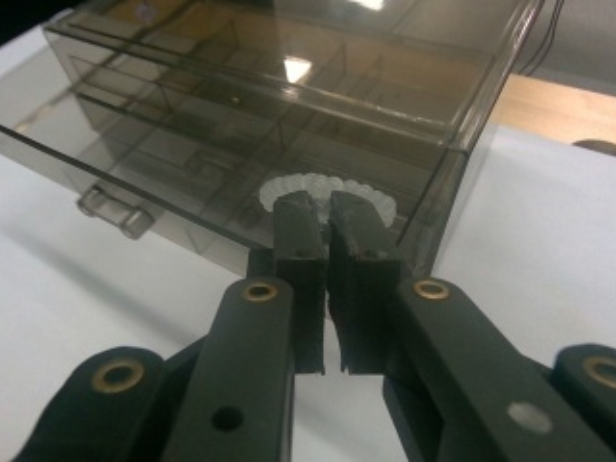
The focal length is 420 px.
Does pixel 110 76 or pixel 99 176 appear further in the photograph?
pixel 110 76

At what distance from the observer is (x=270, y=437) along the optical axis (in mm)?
46

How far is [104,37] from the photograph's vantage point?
22.2 centimetres

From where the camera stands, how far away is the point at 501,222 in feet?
0.843

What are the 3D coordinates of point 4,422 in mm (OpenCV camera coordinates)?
(-150, 95, 199)

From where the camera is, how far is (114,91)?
0.793ft

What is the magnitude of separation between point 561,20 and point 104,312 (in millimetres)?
1346

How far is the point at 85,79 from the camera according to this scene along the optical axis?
0.240 meters

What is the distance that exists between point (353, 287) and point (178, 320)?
0.569 ft

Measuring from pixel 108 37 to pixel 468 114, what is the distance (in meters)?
0.191

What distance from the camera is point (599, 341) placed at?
0.212 m

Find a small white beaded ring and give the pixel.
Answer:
[320,187]

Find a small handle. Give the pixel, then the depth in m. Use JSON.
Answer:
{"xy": [114, 214], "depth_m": 0.162}

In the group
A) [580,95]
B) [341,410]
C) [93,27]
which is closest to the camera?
[341,410]

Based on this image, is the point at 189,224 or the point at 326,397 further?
the point at 326,397

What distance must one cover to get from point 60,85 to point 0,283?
12.7 cm

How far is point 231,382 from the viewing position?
54mm

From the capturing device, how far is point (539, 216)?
258mm

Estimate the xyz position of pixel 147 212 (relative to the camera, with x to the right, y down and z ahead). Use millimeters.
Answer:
(-62, -7, 158)
